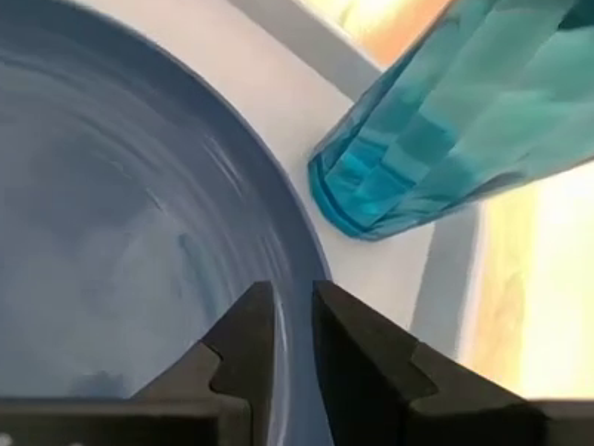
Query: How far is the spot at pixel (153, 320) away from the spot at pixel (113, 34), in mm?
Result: They're about 111 millimetres apart.
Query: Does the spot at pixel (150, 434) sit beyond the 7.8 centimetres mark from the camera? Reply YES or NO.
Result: NO
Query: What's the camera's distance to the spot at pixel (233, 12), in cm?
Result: Roughly 26.4 centimetres.
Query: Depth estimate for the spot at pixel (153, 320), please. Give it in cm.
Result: Approximately 17.5 centimetres.
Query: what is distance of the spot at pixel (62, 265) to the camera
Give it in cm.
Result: It's roughly 16.4 centimetres from the lens.
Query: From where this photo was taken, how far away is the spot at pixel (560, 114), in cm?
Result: Depth: 15.9 centimetres.
